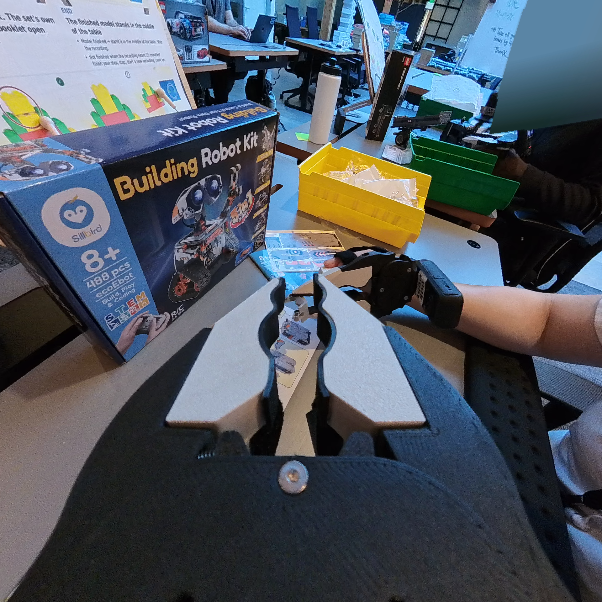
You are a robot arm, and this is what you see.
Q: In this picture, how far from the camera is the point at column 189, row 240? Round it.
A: 0.31 m.
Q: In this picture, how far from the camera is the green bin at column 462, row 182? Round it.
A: 0.68 m.
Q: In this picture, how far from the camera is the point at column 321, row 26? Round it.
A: 4.99 m.
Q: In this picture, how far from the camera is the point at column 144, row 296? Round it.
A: 0.29 m.
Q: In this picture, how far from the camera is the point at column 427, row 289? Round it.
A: 0.29 m.
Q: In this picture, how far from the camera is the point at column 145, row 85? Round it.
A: 0.33 m.
